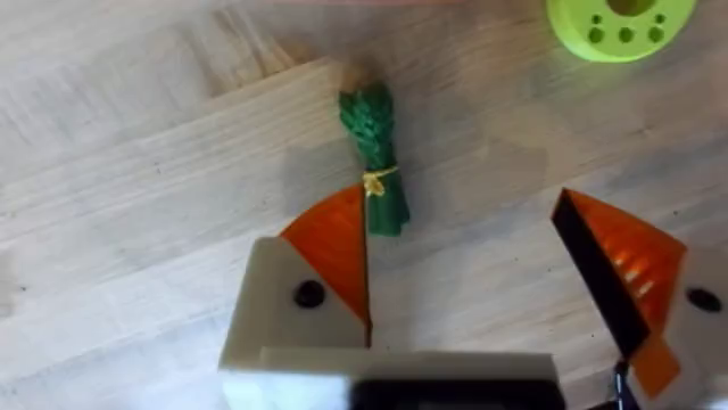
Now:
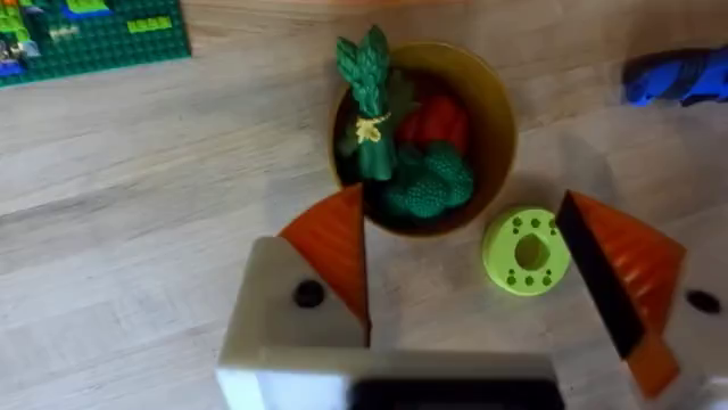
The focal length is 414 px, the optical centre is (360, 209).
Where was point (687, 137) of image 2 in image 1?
out of view
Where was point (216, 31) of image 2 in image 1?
out of view
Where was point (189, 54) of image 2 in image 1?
out of view
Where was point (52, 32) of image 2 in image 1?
out of view
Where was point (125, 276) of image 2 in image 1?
[25, 40]
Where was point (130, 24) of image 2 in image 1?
out of view
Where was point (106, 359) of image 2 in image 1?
[29, 158]
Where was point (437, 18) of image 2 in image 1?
out of view
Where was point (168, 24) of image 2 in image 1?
out of view
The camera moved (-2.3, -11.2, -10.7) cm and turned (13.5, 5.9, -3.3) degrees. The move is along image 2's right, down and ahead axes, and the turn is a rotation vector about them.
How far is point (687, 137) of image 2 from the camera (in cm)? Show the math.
Same point in image 1: out of view, so can't triangulate
Estimated depth ≈ 45.4 cm
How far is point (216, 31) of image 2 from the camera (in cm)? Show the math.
Same point in image 1: out of view, so can't triangulate
Estimated depth ≈ 36.2 cm
